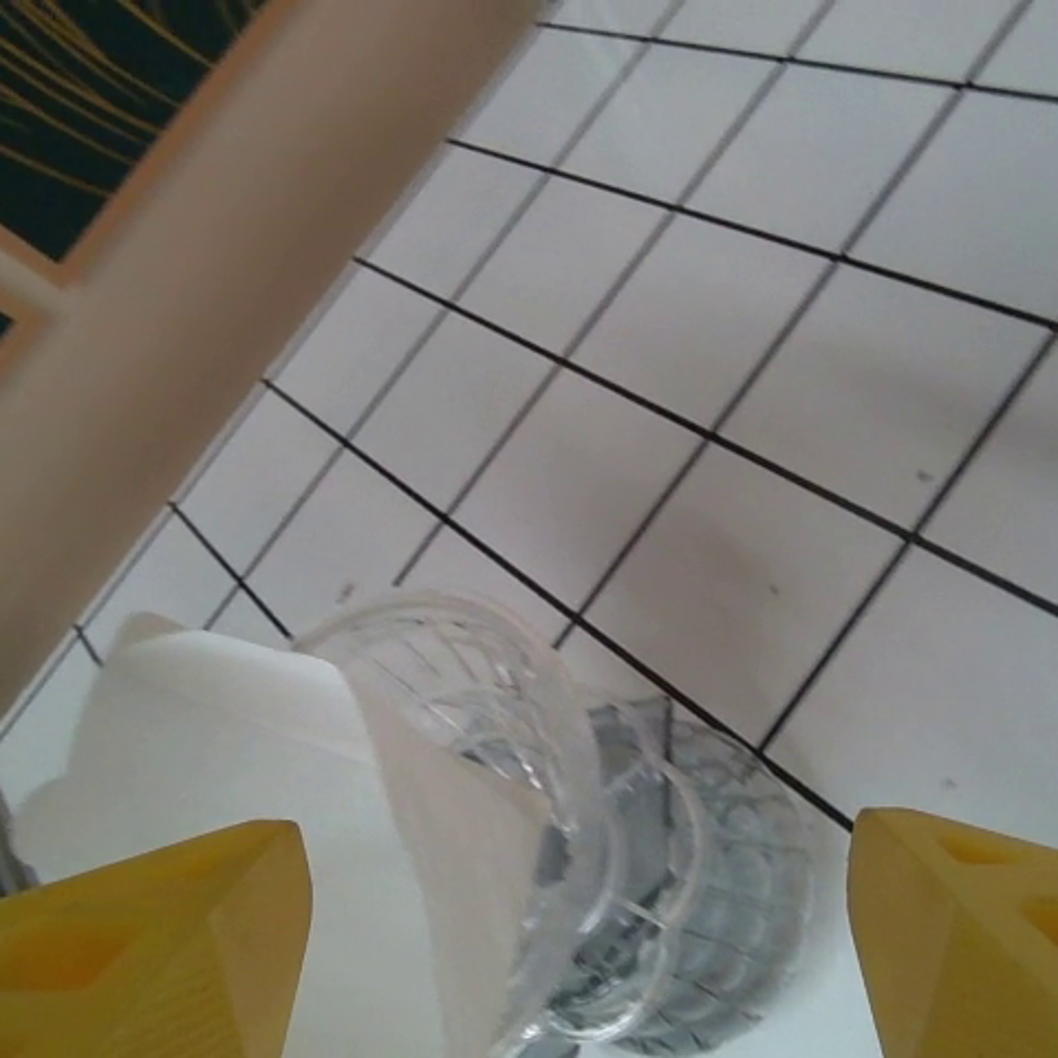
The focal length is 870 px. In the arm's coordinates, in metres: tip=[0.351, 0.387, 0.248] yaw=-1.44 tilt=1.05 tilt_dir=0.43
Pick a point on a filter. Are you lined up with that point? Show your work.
Filter: at (228, 752)
Where the gripper would land if it went straight down: (904, 965)
Error right in the picture ≈ -0.067 m
Error up in the picture ≈ 0.023 m
Picture right, in the arm's axes = (cos(yaw), sin(yaw)) = (cos(-1.44), sin(-1.44)) = (0.130, -0.991)
Picture up, in the arm's axes = (-sin(yaw), cos(yaw)) = (0.991, 0.130)
Move = error right * picture right + error up * picture up = -0.067 * (0.130, -0.991) + 0.023 * (0.991, 0.130) = (0.014, 0.069) m
Goal = tip + move = (0.351, 0.387) + (0.014, 0.069) = (0.365, 0.456) m
Length of the move = sqrt(0.014^2 + 0.069^2) = 0.070 m
Lined up (within 0.02 m)? 0.070 >= 0.02, so no
